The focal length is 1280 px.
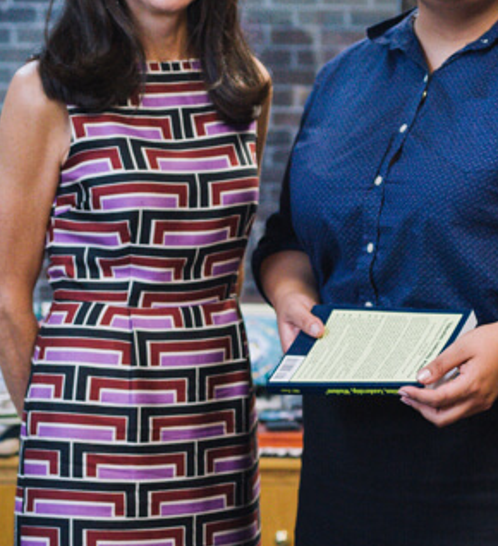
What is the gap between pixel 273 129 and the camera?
334 centimetres

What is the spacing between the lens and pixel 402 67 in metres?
1.53

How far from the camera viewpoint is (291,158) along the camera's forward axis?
1.66 metres

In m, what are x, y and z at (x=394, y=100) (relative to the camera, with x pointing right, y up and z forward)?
(0.17, 0.20, 1.51)

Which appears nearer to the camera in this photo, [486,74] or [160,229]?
[486,74]

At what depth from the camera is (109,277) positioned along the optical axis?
5.73 feet

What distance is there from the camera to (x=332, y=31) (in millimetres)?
3295

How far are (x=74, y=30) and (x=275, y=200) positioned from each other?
1584 mm

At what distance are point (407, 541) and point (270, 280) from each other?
39 centimetres

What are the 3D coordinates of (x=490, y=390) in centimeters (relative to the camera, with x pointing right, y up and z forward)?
(24, -12, 128)

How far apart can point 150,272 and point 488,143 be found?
55 centimetres

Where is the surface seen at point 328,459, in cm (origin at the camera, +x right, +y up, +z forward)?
(10, -22, 153)

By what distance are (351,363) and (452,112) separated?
33 centimetres

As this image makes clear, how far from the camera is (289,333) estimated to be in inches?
59.8

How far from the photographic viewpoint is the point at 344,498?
4.95ft

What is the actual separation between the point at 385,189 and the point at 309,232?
5.9 inches

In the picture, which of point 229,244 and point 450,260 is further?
point 229,244

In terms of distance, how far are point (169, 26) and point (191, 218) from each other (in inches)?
11.5

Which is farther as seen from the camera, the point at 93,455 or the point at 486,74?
the point at 93,455

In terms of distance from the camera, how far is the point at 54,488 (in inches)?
68.7

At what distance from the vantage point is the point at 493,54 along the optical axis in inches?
56.8
